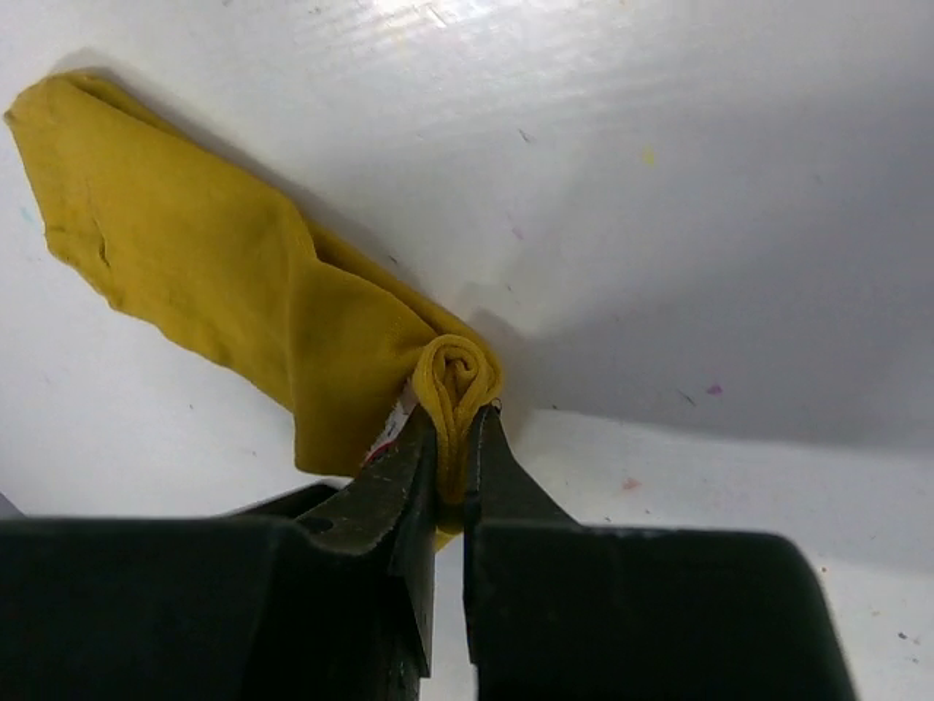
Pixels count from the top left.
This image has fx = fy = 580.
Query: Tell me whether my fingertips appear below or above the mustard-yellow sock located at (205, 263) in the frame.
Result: below
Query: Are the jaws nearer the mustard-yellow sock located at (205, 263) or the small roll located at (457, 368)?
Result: small roll
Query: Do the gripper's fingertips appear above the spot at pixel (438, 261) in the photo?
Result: no
